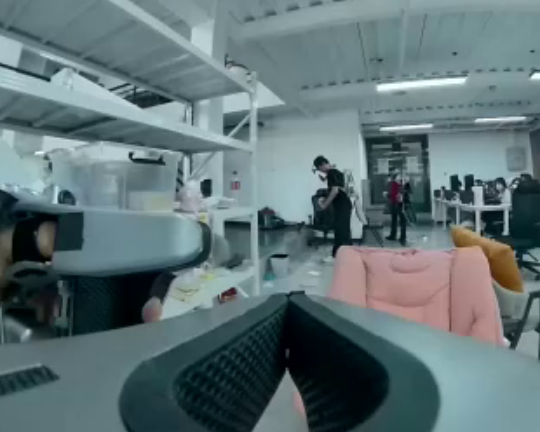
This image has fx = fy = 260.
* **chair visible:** yes
